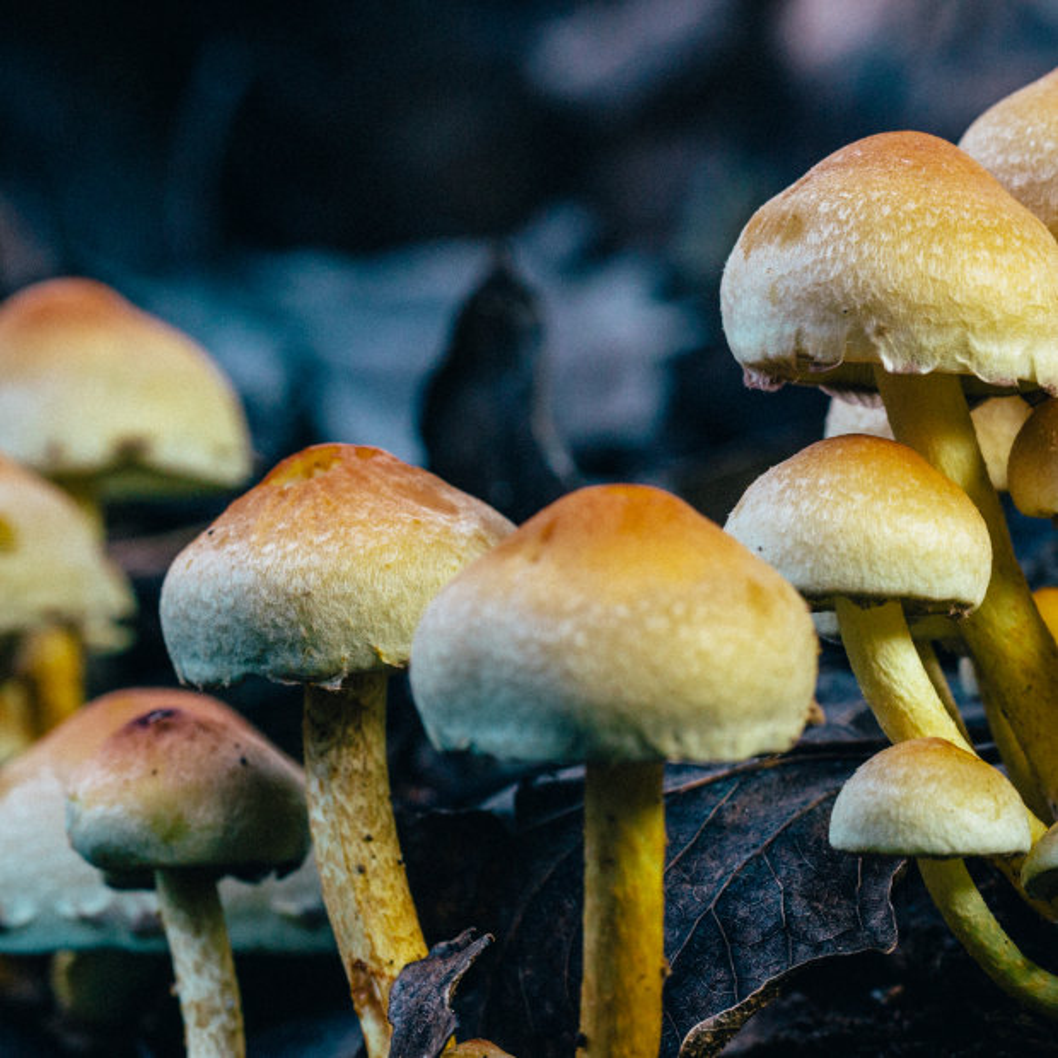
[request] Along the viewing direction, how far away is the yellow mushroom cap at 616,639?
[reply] ~13.8 centimeters
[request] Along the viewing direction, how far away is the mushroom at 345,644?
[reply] ~16.9 centimeters
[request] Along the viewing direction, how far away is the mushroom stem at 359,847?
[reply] ~18.7 centimeters
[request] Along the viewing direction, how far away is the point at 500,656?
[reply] ~14.0 centimeters
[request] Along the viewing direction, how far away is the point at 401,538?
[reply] ~17.3 centimeters
